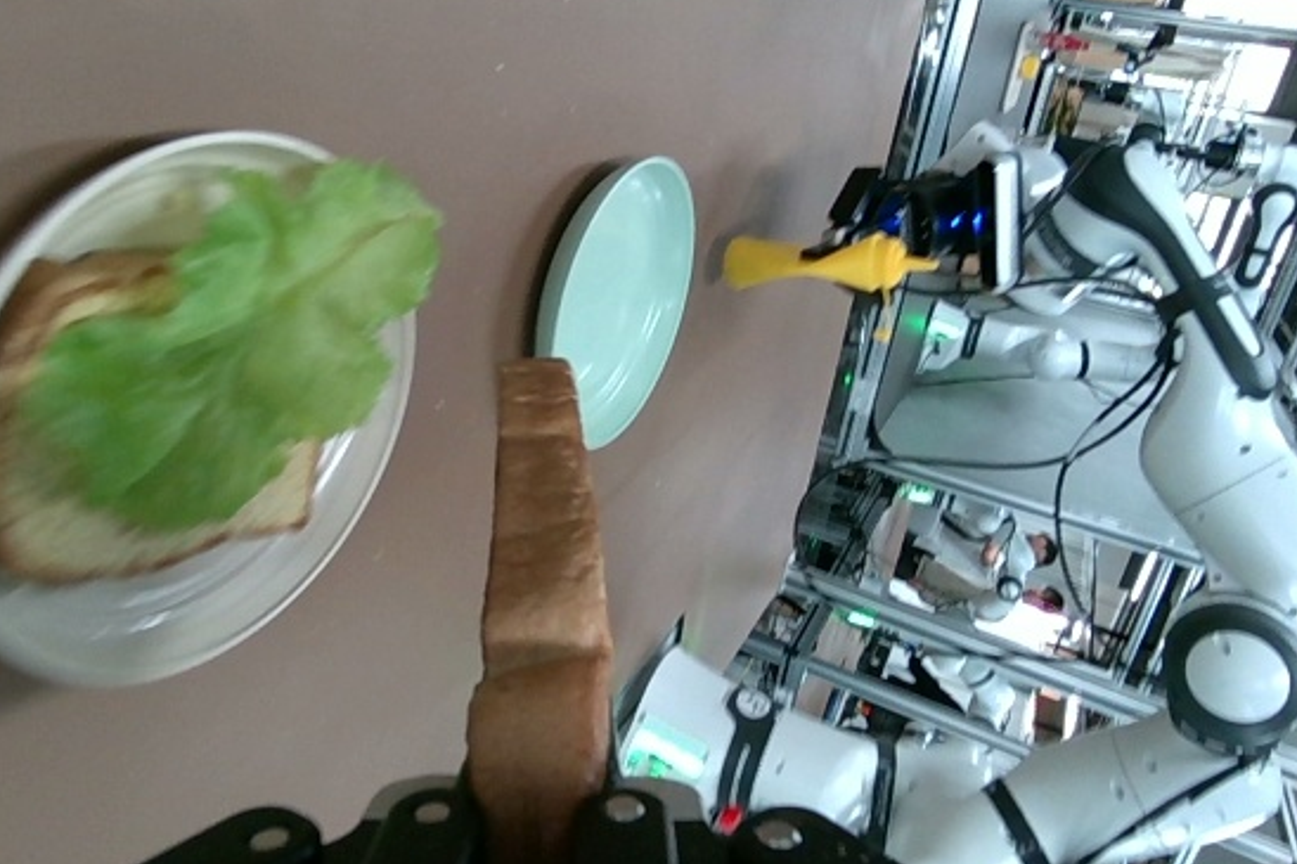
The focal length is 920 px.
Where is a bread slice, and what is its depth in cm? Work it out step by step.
Pixel: (538, 713)
Opposite edges: (483, 653), (610, 656)
Size in the image = sqrt((610 - 483)^2 + (656 - 653)^2) = 127 px
Physical size: about 1.8 cm
Distance = focal length * physical size / size in the image = 920 * 1.8 / 127 = 13.0 cm
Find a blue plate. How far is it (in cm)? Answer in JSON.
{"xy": [623, 263], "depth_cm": 65.2}
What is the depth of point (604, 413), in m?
0.677
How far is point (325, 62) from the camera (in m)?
0.360
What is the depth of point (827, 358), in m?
1.540
